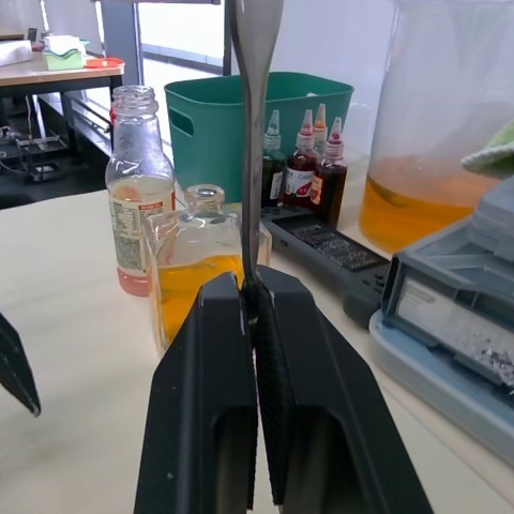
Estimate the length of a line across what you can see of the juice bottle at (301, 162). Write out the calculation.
True size: about 11.5 cm
Opposite edges: (295, 205), (310, 112)
Size in pixels = sqrt((310 - 295)^2 + (205 - 112)^2) = 94 px
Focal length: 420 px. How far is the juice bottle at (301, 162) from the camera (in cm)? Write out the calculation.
Depth = focal length * true size / size in pixels = 420 * 11.5 / 94 = 51.4 cm
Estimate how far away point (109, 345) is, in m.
0.367
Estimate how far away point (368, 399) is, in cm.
6.3
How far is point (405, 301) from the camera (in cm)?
32.9
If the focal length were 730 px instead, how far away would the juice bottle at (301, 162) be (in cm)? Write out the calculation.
Depth = focal length * true size / size in pixels = 730 * 11.5 / 94 = 89.3 cm
